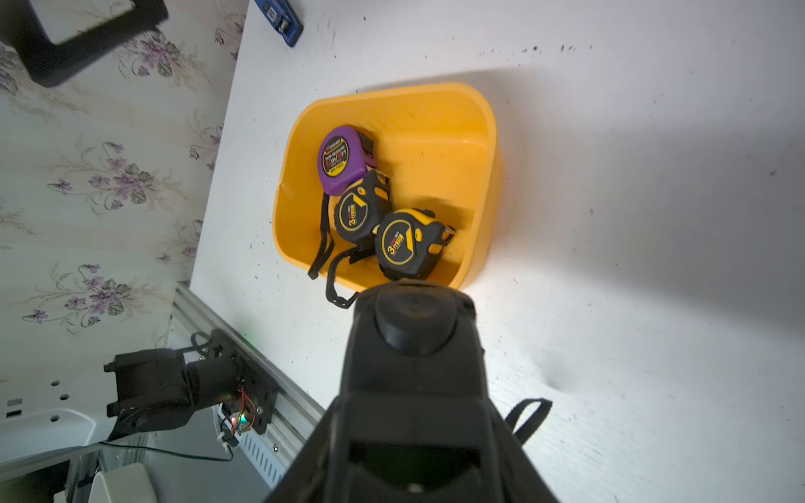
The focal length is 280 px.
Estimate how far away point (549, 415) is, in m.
0.212
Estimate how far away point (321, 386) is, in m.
0.344
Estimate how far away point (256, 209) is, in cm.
46.7
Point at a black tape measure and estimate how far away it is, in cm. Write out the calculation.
Position in the image: (412, 238)
Edges: (387, 277), (428, 211)
Apparent size = sqrt((428 - 387)^2 + (277 - 211)^2) = 78 px
Real size: about 7.0 cm
Depth = focal length * real size / apparent size = 280 * 7.0 / 78 = 25.1 cm
